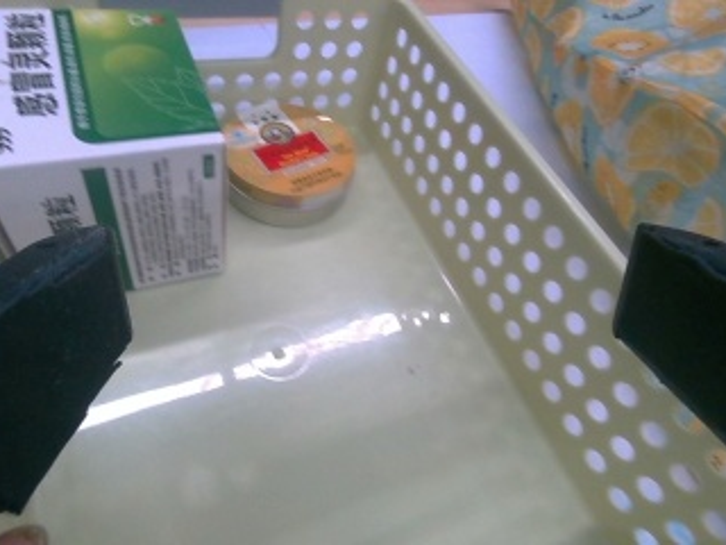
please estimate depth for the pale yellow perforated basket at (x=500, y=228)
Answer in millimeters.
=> 215 millimeters.
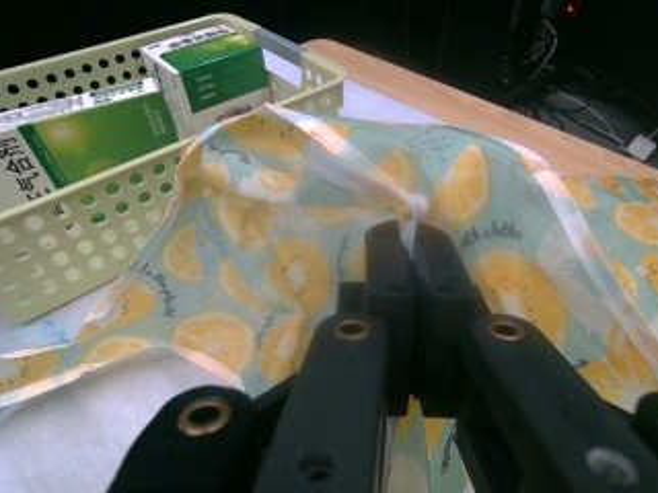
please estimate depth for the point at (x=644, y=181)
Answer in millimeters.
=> 311 millimeters.
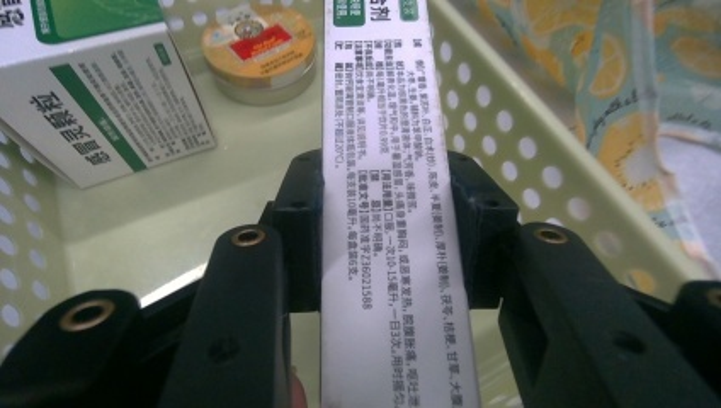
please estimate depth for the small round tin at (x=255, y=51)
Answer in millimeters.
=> 225 millimeters.
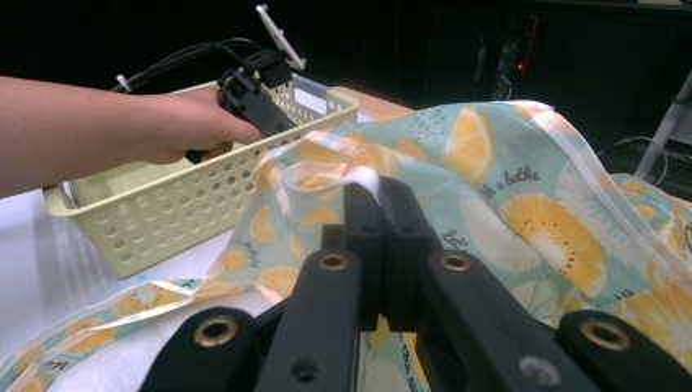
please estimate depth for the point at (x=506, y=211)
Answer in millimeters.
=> 155 millimeters.
